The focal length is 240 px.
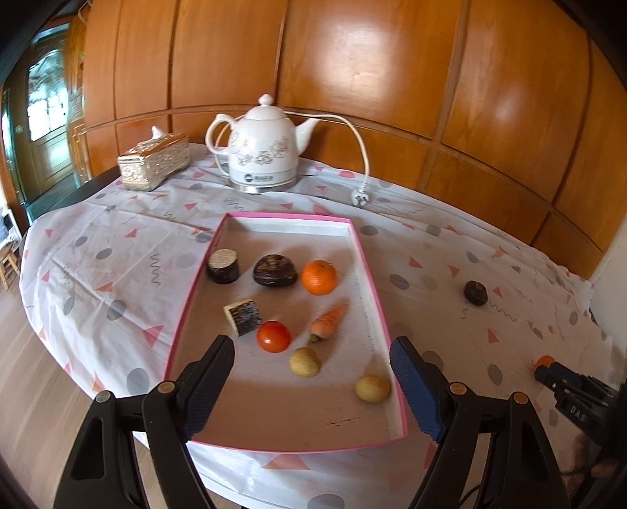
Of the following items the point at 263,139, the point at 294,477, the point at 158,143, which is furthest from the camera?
the point at 158,143

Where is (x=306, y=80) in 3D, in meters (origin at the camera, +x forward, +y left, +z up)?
(0.420, 0.011, 0.440)

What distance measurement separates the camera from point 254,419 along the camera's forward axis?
165 mm

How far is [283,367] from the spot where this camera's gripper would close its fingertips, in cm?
9.2

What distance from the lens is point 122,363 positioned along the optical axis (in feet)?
0.571

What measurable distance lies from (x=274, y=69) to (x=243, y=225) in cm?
41.9

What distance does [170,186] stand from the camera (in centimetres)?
45.6

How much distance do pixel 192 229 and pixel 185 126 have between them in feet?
1.597

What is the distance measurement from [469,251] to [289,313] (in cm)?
37.5

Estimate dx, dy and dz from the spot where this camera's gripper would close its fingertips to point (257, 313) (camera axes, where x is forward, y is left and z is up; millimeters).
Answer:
(79, 48, -2)

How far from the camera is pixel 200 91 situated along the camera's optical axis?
48.1cm

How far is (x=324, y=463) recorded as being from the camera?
0.478 ft

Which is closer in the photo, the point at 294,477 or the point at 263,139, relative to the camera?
the point at 294,477

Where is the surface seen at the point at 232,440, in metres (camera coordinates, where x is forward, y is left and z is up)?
(0.148, 0.062, -0.132)

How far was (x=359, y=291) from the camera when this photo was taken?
0.282 m

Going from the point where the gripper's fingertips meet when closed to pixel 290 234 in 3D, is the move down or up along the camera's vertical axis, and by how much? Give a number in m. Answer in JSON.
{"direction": "up", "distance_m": 0.091}

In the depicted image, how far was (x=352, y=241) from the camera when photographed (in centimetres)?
32.5

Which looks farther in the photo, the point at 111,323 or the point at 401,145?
the point at 401,145

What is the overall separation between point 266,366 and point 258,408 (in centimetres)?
4.1

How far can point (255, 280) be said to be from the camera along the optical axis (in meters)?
0.264

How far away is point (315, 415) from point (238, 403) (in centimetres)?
6.4

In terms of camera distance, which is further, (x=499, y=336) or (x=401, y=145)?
(x=401, y=145)

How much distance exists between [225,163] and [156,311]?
1.335 ft

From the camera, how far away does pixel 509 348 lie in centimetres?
24.7

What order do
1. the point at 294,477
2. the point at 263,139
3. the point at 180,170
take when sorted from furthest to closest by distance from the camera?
the point at 180,170 → the point at 263,139 → the point at 294,477

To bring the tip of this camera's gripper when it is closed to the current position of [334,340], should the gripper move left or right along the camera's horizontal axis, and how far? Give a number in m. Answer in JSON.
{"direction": "right", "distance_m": 0.023}

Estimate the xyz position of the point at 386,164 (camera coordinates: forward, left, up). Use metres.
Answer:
(0.501, -0.175, 0.252)
